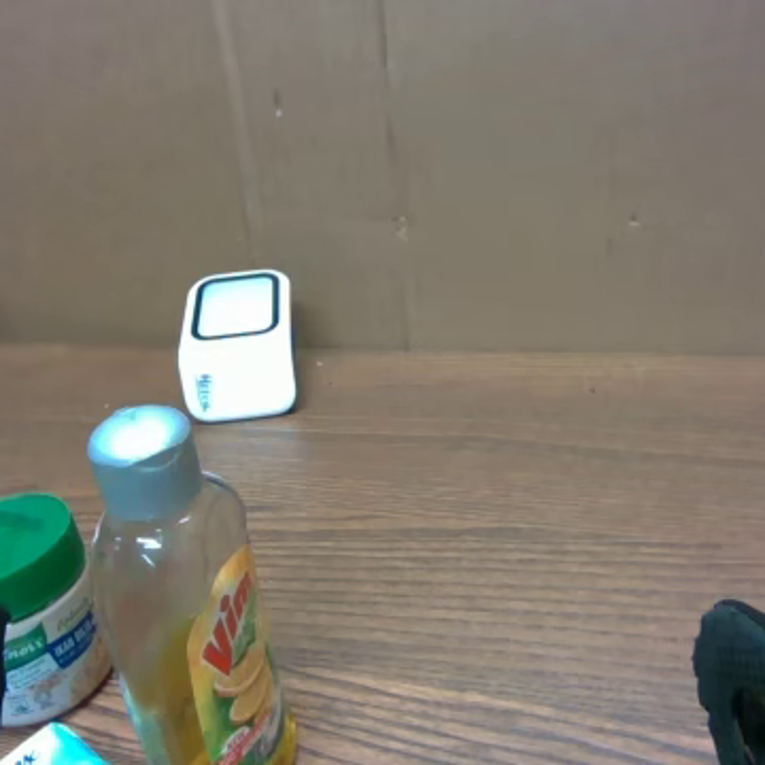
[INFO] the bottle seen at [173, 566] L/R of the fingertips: left
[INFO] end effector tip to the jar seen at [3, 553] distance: 9.9 inches
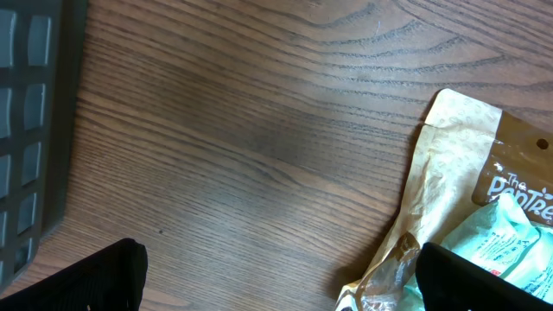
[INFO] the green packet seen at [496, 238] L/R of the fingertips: right
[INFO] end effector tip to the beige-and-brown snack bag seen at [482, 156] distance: 6.8 inches
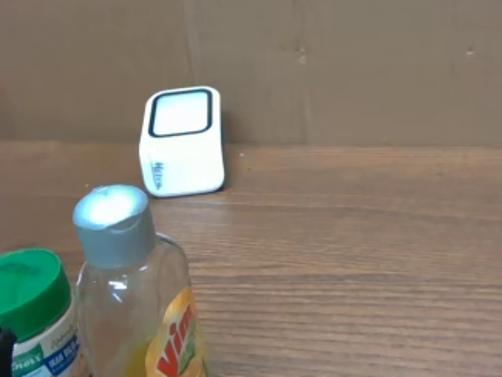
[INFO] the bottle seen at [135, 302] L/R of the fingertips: left
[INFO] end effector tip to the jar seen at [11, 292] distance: 9.9 inches
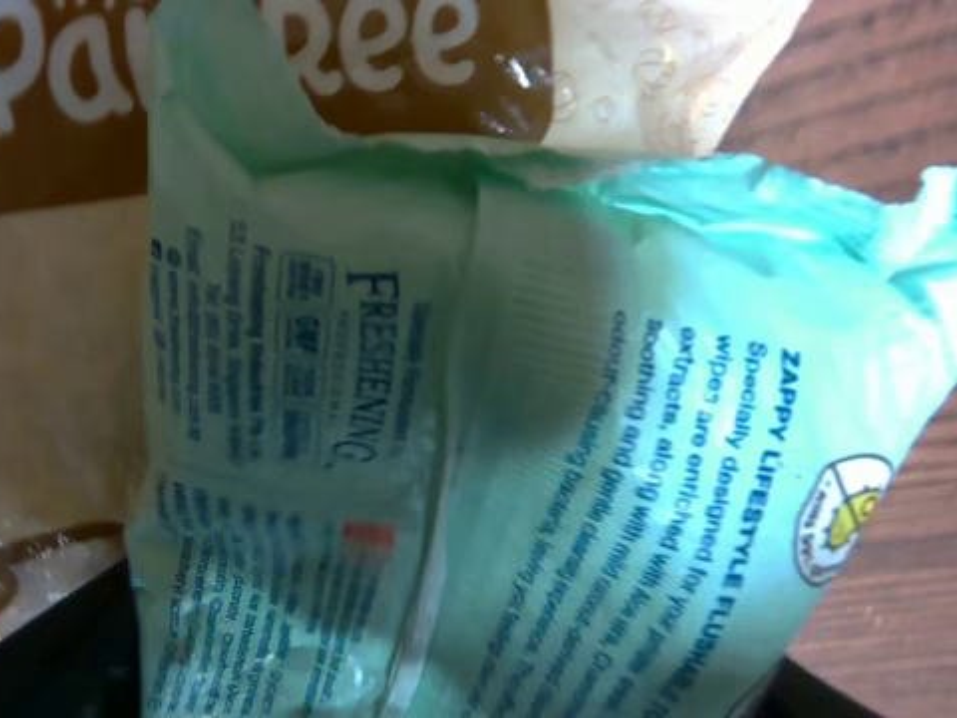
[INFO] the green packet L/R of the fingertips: right
